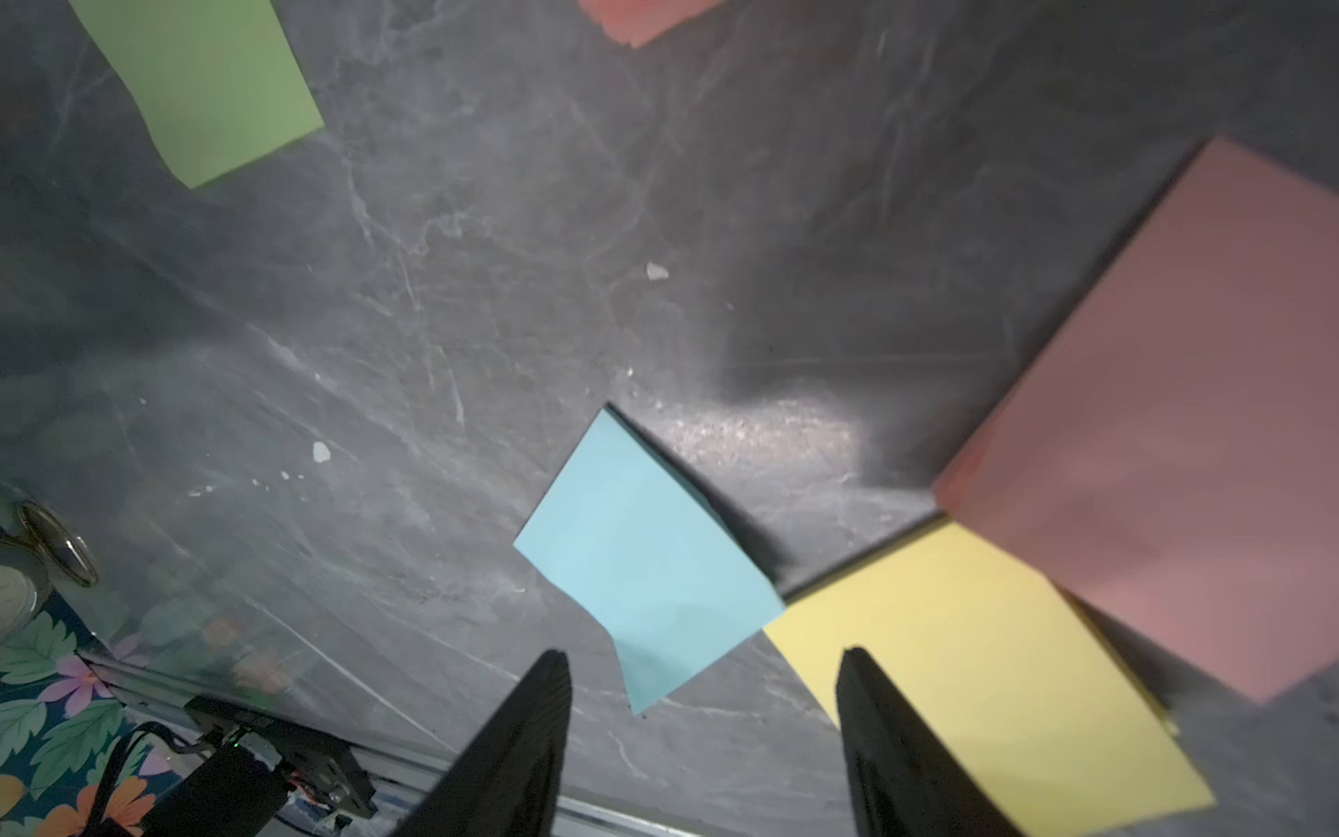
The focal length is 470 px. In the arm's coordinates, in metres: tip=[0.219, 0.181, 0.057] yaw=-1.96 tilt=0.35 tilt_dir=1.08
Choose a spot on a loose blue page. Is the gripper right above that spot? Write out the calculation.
Loose blue page: at (646, 559)
Where the gripper would land: (752, 518)
Offset right in the image ≈ -0.034 m
Offset up in the image ≈ -0.022 m
Image right, in the arm's axes = (cos(yaw), sin(yaw)) = (cos(-1.96), sin(-1.96)) = (-0.379, -0.925)
Image up, in the arm's axes = (-sin(yaw), cos(yaw)) = (0.925, -0.379)
Move = offset right × image right + offset up × image up = -0.034 × (-0.379, -0.925) + (-0.022) × (0.925, -0.379) = (-0.007, 0.040) m
New position = tip + move = (0.219, 0.181) + (-0.007, 0.040) = (0.212, 0.221) m
Length of the move = √((-0.007)² + 0.040²) = 0.041 m
Lined up (within 0.02 m)? 0.041 ≥ 0.02, so no
